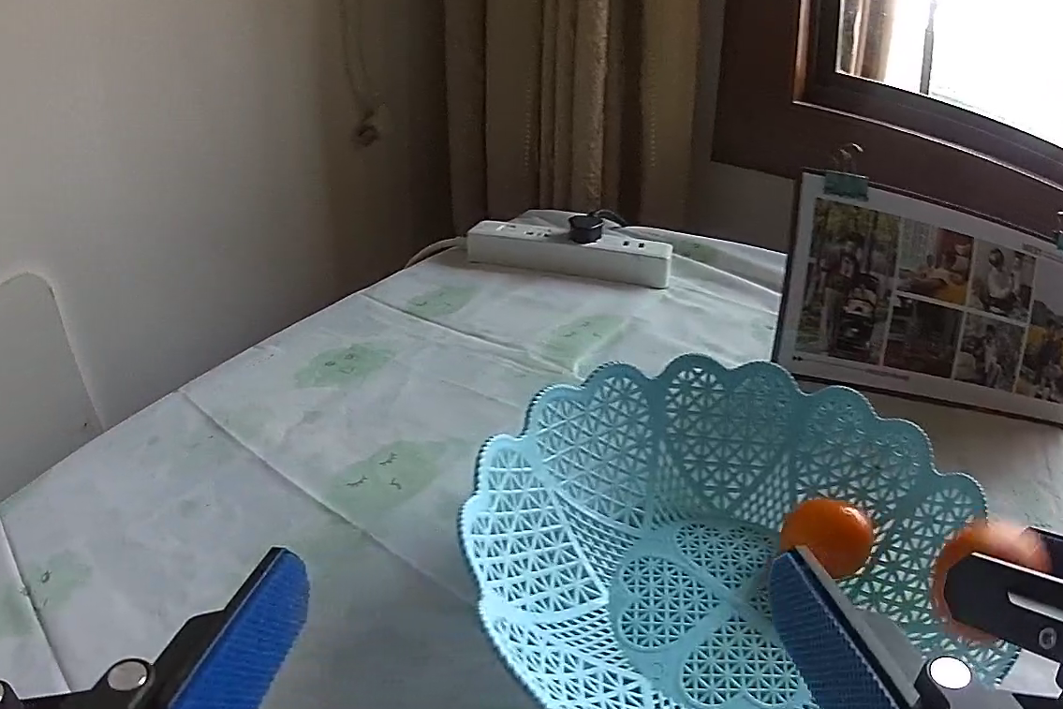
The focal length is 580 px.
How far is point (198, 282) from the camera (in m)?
0.603
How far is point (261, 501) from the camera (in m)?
0.260
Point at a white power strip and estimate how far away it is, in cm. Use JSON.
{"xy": [567, 247], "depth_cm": 49.9}
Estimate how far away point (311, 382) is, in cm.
35.1
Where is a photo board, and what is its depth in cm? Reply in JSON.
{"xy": [937, 308], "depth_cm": 33.6}
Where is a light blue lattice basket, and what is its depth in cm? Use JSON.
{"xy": [539, 492], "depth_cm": 23.2}
